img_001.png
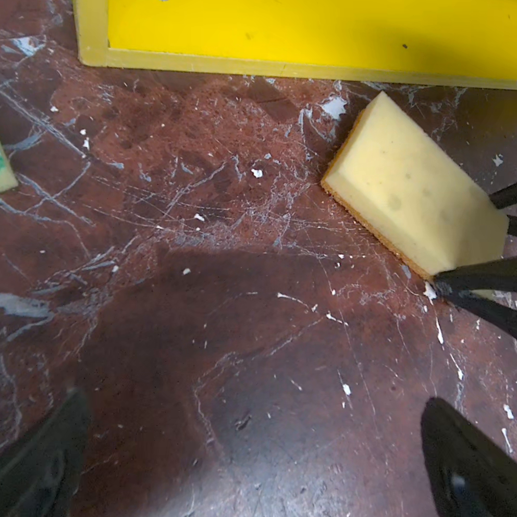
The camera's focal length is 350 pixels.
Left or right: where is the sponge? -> Right
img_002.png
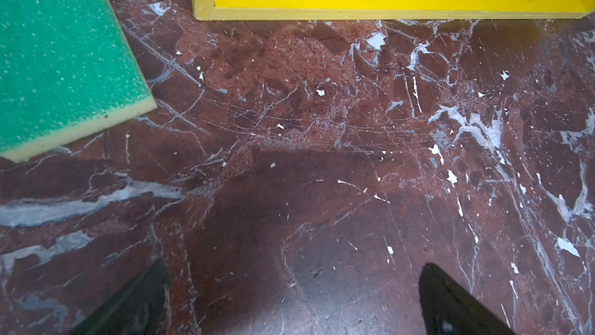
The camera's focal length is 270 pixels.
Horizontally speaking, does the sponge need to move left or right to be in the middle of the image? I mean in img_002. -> Right
